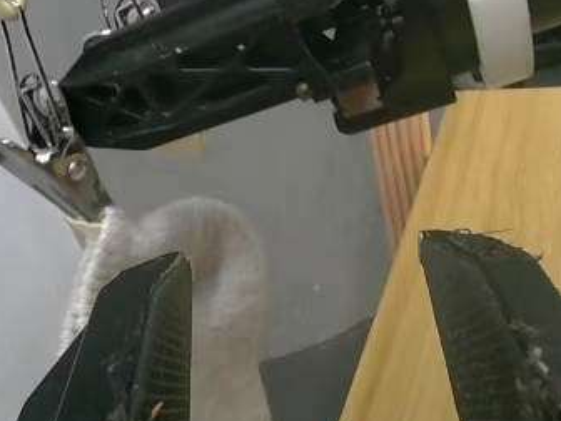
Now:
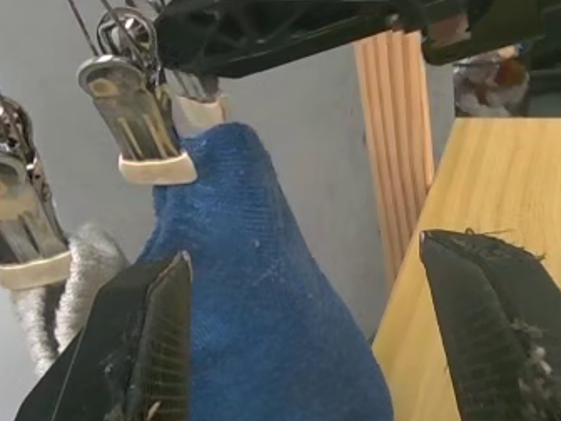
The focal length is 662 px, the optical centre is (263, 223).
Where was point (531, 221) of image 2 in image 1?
[526, 186]
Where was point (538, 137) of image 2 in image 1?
[531, 107]
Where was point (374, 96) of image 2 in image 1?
hidden
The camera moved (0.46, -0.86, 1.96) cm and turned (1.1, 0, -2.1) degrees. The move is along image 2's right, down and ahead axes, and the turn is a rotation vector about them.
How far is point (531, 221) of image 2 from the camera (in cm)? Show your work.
Match in image 1: (526, 186)
Lens distortion: small
With the camera's turn undone = (526, 186) rotated by (-1.1, 0, 2.1) degrees = (527, 208)
Shift in y = 208 - 221 = -13 px
Pixels from centre = 208 - 223 = -15 px
Depth = (focal length * move down - pixels from centre * move ahead) / shift = (662 * (-0.86) - (-15) * 1.96) / (-13) = (-569.32 - (-29.4)) / (-13) = -539.92 / (-13) = 41.5 cm
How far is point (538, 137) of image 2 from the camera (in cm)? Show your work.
Match in image 1: (531, 107)
Lens distortion: small
With the camera's turn undone = (531, 107) rotated by (-1.1, 0, 2.1) degrees = (534, 130)
Shift in y = 130 - 137 = -7 px, too small to triangulate
Depth ≈ 49.4 cm
